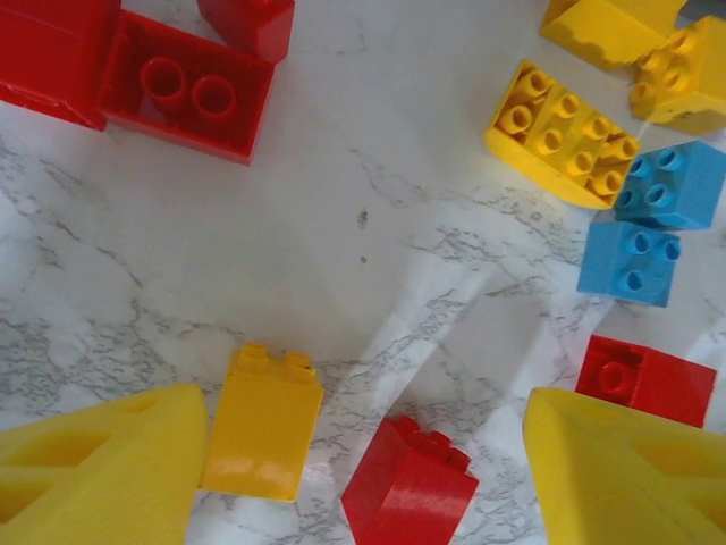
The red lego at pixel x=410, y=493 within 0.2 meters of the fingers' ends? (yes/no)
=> yes
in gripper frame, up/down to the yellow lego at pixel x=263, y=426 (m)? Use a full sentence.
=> The gripper-frame vertical offset from the gripper line to the yellow lego at pixel x=263, y=426 comes out to 0.040 meters down.
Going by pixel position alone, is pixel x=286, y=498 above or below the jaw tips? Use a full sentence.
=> Pixel x=286, y=498 appears below the jaw tips in the camera image.
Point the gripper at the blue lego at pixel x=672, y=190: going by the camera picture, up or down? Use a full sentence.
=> In image space, the end effector points at the blue lego at pixel x=672, y=190 after moving up.
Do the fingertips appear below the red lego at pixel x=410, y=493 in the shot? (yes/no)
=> No.
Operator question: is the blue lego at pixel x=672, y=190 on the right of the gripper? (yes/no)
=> yes
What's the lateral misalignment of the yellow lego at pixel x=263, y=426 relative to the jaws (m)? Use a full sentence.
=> With respect to the gripper tips, the lateral displacement of the yellow lego at pixel x=263, y=426 is 0.033 meters to the left.
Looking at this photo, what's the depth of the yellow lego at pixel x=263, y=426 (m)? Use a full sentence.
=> Looking through the camera, the yellow lego at pixel x=263, y=426 is about 0.141 meters away.
